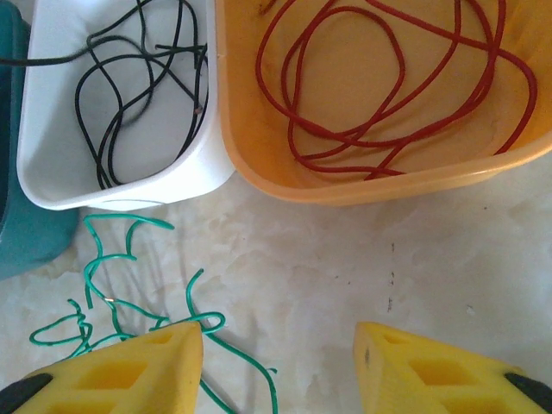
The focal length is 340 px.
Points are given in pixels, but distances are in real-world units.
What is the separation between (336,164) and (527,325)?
131 mm

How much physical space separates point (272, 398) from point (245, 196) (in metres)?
0.129

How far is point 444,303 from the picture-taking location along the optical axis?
180mm

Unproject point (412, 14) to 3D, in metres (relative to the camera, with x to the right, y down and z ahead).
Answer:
(0.088, -0.126, 0.216)

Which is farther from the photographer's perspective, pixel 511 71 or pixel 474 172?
pixel 511 71

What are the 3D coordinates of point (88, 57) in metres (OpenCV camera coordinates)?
(-0.169, -0.138, 0.303)

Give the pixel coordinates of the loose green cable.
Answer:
(130, 255)

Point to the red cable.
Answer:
[345,139]

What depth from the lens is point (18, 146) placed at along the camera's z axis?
0.237 metres

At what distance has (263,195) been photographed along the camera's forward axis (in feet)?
0.766

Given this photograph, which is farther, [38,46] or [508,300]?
[38,46]

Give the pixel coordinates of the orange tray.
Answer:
(362, 185)

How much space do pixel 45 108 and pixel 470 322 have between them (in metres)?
0.319

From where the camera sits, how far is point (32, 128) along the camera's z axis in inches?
9.62

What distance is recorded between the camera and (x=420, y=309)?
0.184m

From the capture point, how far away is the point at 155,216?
10.38 inches

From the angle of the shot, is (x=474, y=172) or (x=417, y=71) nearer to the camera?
(x=474, y=172)

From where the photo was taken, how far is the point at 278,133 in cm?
22.9

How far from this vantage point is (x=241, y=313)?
22.1 centimetres

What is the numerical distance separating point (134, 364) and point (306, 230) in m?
0.155
